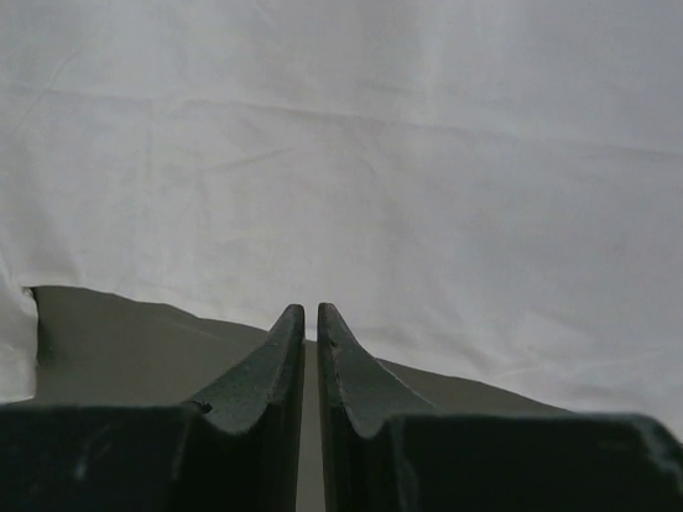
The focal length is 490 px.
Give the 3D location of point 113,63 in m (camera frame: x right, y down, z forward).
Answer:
(-0.113, -0.095, 0.233)

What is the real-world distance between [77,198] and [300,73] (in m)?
0.142

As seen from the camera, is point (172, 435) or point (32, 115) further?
point (32, 115)

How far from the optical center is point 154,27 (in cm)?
22.3

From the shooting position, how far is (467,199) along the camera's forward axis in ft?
0.678

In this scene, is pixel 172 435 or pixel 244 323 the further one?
pixel 244 323

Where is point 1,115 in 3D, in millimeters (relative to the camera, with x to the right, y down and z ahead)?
(-188, -78, 257)

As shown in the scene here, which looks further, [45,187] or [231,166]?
[45,187]

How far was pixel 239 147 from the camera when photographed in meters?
0.227

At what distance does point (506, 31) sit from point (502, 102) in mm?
26

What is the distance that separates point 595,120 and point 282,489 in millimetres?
180

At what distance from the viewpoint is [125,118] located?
9.37 inches

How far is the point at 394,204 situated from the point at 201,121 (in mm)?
100

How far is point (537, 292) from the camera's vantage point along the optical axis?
0.208 m

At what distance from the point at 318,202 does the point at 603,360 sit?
14.0 centimetres

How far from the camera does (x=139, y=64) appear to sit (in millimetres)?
230

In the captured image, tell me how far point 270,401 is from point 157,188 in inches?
7.62

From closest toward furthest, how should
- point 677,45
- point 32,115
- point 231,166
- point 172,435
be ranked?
point 172,435
point 677,45
point 231,166
point 32,115

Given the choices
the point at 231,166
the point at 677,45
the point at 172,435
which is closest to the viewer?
the point at 172,435

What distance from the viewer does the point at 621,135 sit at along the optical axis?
0.187m

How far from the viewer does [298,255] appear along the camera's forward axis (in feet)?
0.759

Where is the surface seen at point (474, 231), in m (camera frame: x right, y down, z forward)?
(0.057, -0.010, 0.209)

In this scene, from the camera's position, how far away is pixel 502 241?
0.207 metres
